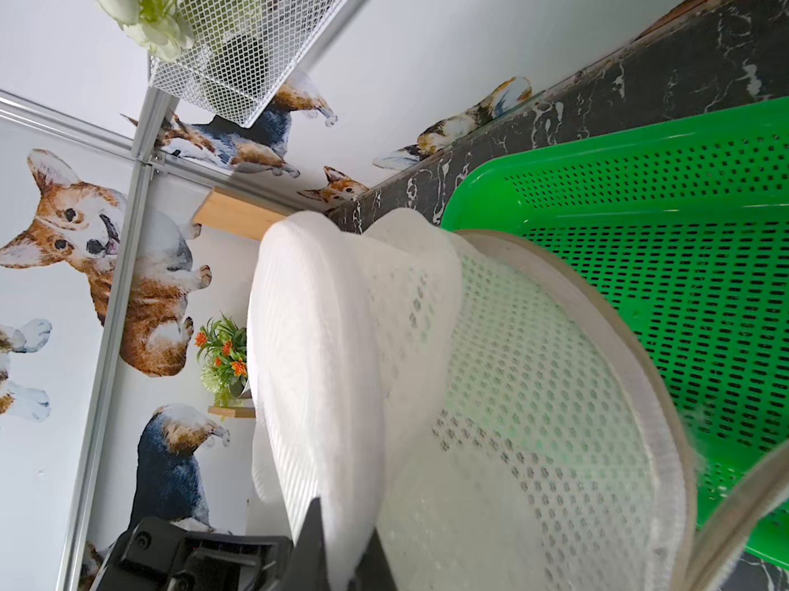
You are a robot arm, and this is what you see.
Question: side-to-side offset of the green basket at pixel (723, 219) from fingertips
Give it in centimeters. No need to be exact.
Answer: 34 centimetres right.

Question: In gripper-forward terms, how far away is the green basket from the tips in centimeters? No need to be exact.
Answer: Approximately 27 centimetres.

